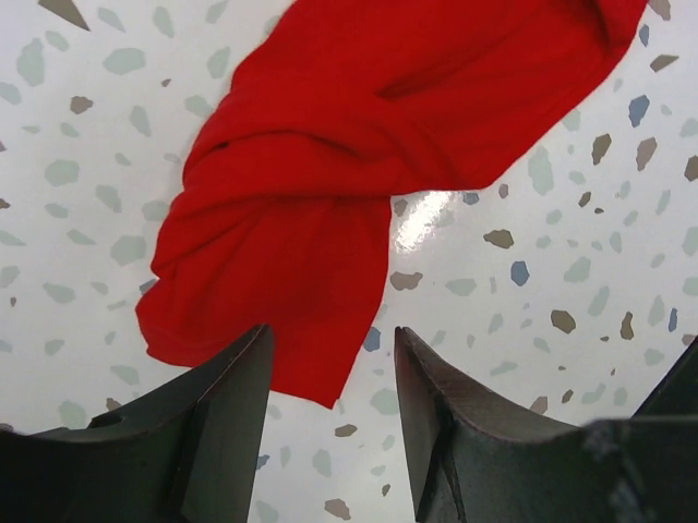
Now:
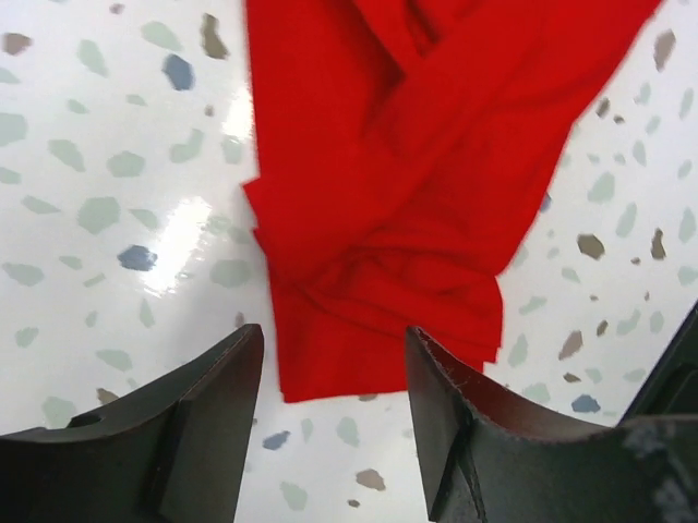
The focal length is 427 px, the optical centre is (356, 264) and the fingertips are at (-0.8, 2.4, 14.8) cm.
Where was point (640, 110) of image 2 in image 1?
[620, 204]
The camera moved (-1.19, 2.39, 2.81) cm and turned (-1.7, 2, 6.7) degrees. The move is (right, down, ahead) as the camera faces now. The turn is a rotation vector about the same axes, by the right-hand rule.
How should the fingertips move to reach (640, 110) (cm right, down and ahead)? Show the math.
Match in image 1: (620, 204)
Lens distortion: small
Without the rotation = (620, 204) rotated by (1.7, -2, -6.7) degrees = (592, 163)
Shift in y = 163 - 110 = 53 px
Pixels from centre = 163 - 264 = -101 px
Depth = (focal length × move down - pixels from centre × move ahead) / shift = (427 × 2.39 - (-101) × 2.81) / 53 = (1020.53 - (-283.81)) / 53 = 1304.34 / 53 = 24.6 cm
Right of the camera ≈ 16.7 cm
Down from the camera ≈ -9.0 cm
From the fingertips = (right, down, depth) - fingertips = (16.7, -9.0, 24.6) - (-0.8, 2.4, 14.8) = (17.5, -11.4, 9.8) cm
Between the fingers? no
